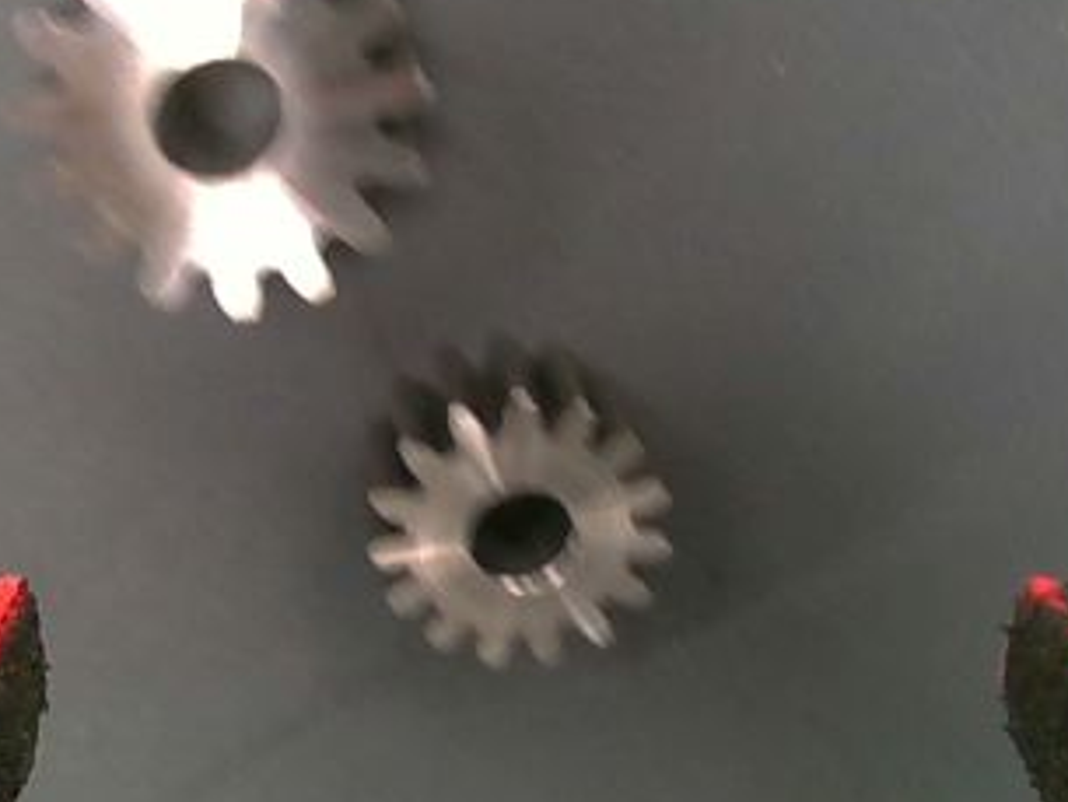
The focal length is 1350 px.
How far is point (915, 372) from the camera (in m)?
0.20
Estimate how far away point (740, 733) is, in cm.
22.3
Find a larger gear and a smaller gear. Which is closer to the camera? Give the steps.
Larger gear: pixel (218, 113), depth ≈ 16.7 cm
Smaller gear: pixel (516, 523), depth ≈ 19.3 cm
Comparison: 16.7 < 19.3
Answer: larger gear
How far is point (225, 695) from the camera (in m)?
0.22
